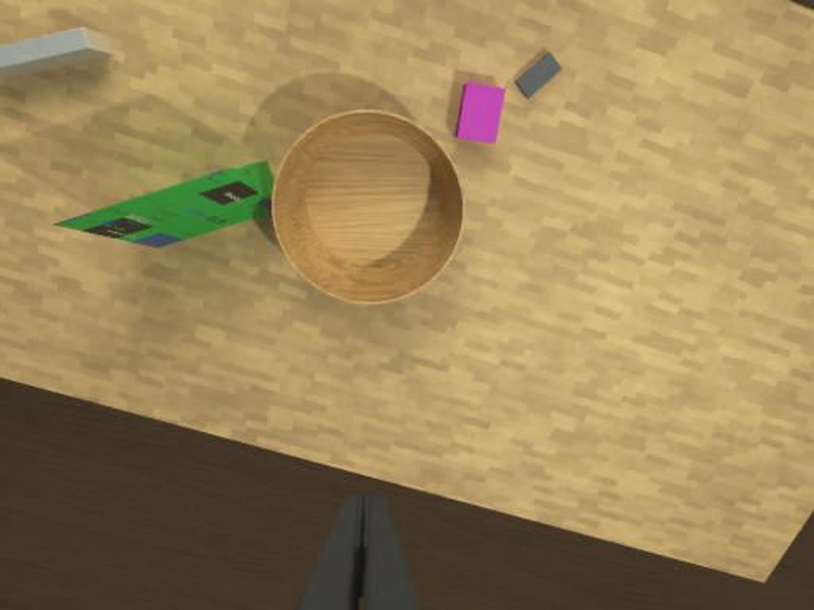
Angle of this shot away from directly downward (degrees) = 18
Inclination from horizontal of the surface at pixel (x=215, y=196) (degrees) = 70
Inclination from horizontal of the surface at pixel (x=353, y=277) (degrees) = 74
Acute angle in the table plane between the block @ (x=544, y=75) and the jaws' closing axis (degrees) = 40
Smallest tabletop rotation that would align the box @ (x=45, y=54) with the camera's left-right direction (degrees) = 11
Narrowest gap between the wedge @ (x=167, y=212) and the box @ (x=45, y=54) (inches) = 5
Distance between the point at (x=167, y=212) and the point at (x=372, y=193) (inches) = 7
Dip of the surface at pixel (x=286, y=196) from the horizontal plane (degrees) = 78
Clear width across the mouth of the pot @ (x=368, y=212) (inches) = 6
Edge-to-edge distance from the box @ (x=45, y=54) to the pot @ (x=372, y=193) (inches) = 7
